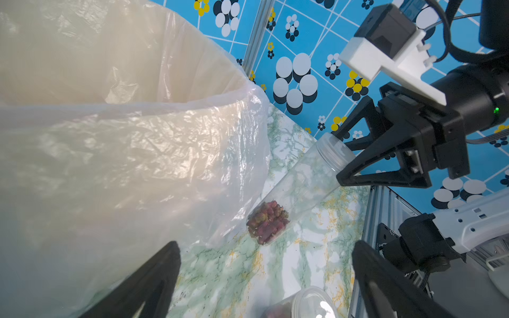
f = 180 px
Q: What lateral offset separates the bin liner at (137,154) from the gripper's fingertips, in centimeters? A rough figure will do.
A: left 6
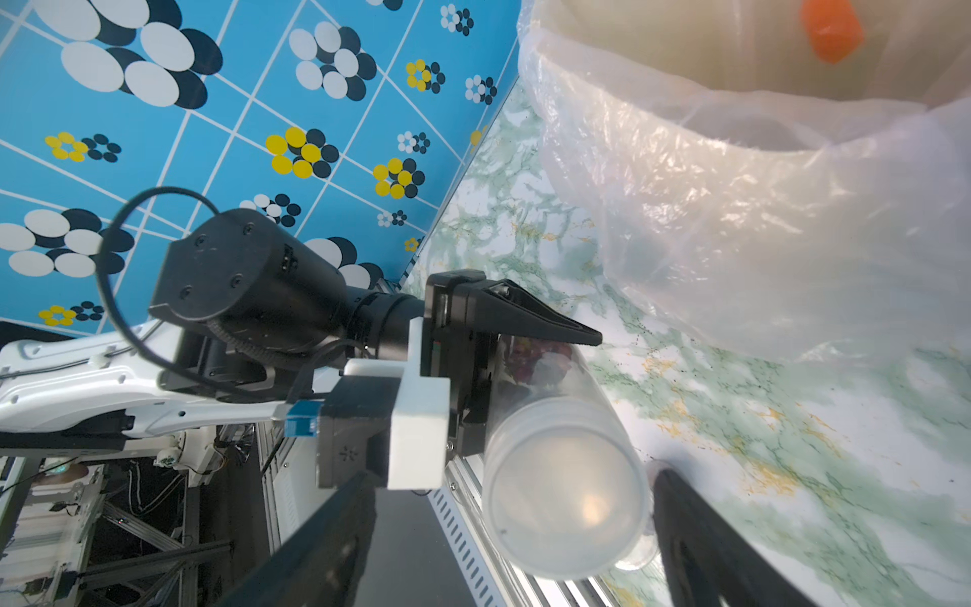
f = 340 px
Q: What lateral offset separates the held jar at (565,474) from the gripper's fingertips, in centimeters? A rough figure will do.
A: right 2
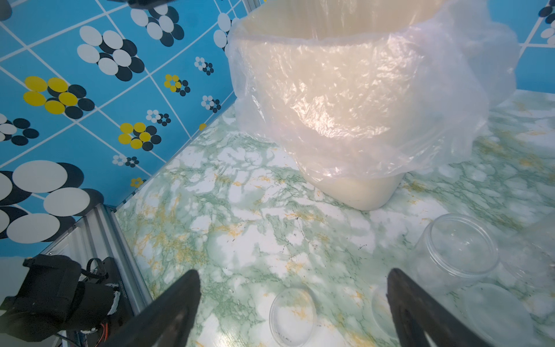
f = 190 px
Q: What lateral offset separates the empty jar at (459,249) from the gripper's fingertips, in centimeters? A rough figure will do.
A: right 16
